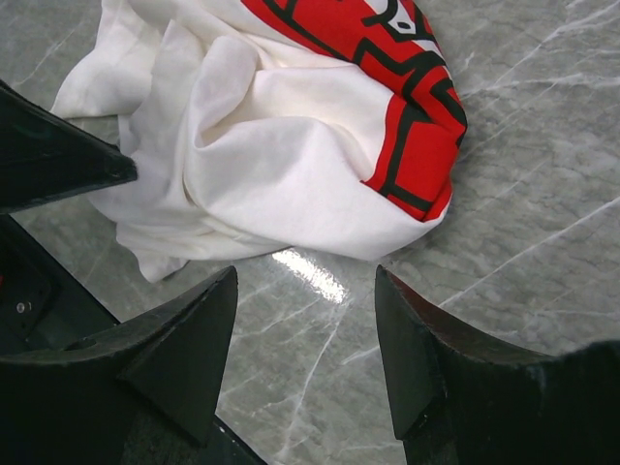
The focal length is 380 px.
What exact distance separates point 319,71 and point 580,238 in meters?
0.198

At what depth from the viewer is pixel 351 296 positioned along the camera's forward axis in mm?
278

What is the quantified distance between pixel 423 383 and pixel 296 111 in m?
0.235

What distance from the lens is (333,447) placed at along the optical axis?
0.278 metres

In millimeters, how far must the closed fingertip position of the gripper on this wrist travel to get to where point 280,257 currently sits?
150

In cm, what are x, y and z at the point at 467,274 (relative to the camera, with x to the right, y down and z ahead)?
(10.0, 2.9, 25.3)

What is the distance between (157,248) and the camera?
1.098 feet

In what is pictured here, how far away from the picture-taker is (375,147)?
0.250 metres

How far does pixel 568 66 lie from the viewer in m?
0.239

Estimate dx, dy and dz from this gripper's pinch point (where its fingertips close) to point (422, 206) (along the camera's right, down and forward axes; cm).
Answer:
(7.0, -3.3, 8.4)

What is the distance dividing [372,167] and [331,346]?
13.3cm

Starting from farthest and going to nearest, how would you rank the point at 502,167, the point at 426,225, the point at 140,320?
the point at 502,167
the point at 426,225
the point at 140,320

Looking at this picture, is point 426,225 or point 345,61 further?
point 345,61

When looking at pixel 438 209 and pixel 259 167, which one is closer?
pixel 438 209

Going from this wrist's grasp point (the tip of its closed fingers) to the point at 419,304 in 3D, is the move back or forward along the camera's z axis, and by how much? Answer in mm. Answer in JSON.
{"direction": "back", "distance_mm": 45}

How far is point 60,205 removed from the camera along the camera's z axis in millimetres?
377

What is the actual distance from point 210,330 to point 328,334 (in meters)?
0.180

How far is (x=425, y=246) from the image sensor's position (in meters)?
0.262

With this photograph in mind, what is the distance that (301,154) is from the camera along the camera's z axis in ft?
0.831

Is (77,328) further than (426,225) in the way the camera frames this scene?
Yes

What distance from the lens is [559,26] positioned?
0.241m

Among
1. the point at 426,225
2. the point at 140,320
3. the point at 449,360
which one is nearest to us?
the point at 449,360

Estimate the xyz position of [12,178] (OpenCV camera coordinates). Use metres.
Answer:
(-0.156, -0.027, 0.192)

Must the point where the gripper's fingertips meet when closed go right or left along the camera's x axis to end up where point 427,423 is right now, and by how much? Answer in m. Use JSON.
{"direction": "right", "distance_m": 0.028}

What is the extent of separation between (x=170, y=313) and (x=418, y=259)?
0.199 metres

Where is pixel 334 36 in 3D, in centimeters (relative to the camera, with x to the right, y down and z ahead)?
(1.1, -12.7, 24.8)

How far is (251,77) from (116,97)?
15.6cm
